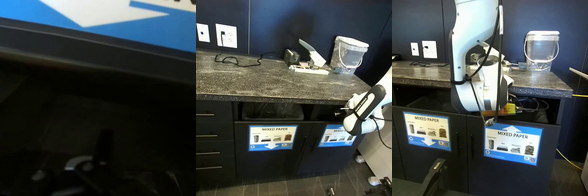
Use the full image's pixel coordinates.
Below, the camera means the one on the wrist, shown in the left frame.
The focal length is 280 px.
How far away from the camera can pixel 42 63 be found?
0.531 ft

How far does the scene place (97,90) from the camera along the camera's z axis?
0.558 feet

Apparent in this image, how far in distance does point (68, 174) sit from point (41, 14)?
10.6cm

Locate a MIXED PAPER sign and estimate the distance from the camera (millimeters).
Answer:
(138, 8), 183 millimeters

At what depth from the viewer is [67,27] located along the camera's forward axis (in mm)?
172

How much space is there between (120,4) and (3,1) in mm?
73

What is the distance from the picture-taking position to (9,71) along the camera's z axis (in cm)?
17.2

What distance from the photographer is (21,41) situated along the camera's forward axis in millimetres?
165

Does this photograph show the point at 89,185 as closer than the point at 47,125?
Yes

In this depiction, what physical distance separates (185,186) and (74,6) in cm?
41.0

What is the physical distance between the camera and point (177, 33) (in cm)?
17.0

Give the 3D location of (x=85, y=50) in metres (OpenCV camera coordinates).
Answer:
(-0.007, -0.028, 0.162)

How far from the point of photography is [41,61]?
0.16 metres

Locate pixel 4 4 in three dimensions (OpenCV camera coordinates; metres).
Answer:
(-0.057, -0.058, 0.182)

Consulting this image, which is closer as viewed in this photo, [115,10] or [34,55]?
[34,55]

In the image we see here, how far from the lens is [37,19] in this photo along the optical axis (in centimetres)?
17.5

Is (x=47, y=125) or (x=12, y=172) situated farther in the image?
(x=47, y=125)

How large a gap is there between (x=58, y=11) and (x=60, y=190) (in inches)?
4.47
